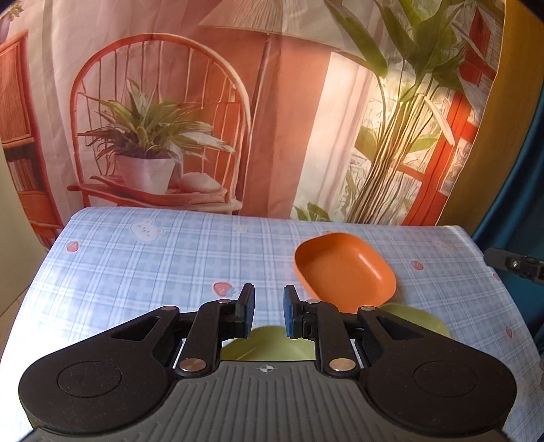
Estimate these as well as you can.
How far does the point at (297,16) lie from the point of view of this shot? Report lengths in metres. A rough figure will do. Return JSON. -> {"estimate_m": 0.30}
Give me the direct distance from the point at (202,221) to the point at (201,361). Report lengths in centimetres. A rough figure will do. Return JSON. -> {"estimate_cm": 39}
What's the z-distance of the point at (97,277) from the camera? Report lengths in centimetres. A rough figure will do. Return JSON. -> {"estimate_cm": 30}
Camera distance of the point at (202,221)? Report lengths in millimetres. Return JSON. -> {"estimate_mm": 434}
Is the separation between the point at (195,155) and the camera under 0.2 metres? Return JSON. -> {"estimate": false}
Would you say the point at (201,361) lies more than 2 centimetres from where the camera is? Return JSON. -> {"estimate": true}
